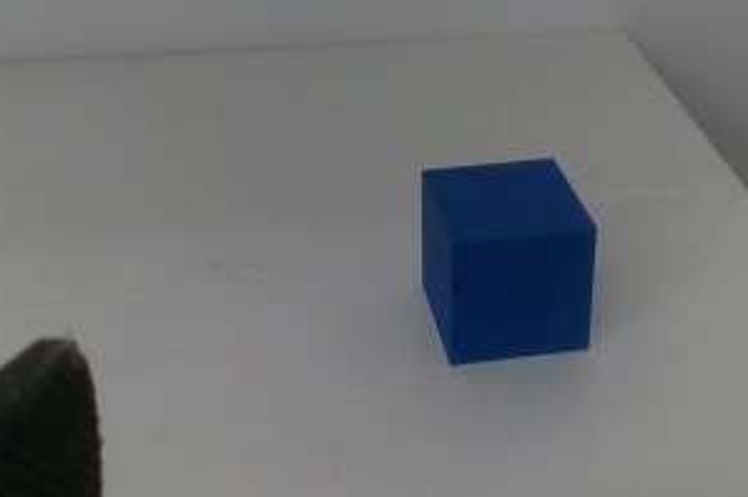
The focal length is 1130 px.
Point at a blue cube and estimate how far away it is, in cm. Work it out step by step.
Pixel: (505, 224)
Endpoints: (501, 163), (518, 355)
Apparent size = √((518 − 501)² + (355 − 163)²) = 193 px
True size ≈ 6.9 cm
Distance from the camera = focal length × true size ÷ apparent size = 1130 × 6.9 ÷ 193 = 40.4 cm
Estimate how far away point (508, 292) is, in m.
0.386
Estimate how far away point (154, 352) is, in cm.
40.8
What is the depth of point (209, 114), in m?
0.583
